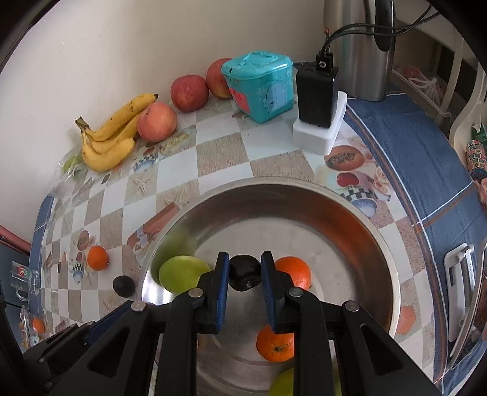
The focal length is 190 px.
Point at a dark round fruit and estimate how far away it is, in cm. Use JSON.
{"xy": [243, 273], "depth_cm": 12.5}
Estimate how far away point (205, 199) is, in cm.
17.1
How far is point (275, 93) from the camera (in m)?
0.205
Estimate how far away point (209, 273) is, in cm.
9.8
